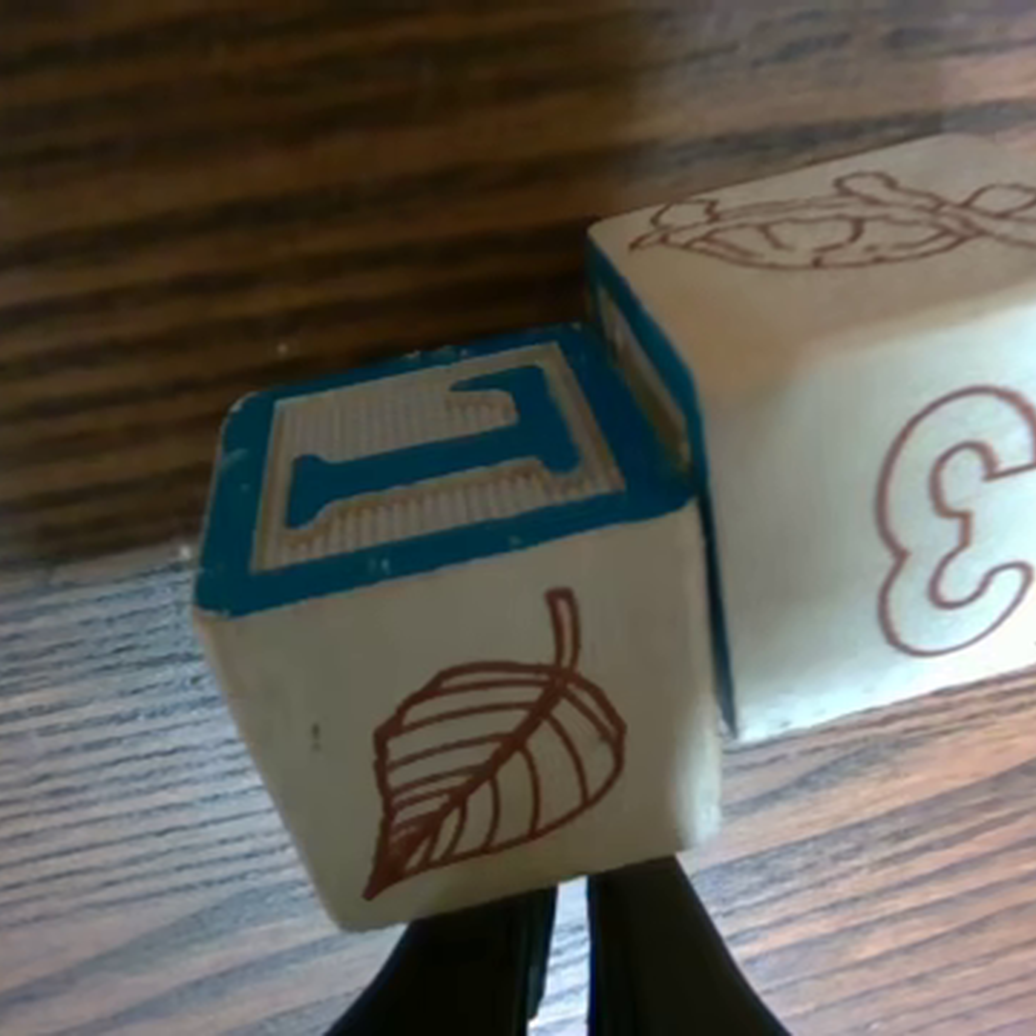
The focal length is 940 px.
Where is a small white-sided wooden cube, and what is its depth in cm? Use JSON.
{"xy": [905, 317], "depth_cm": 5.2}
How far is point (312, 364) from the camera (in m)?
0.076
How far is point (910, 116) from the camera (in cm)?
7.4
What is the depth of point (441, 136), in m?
0.069
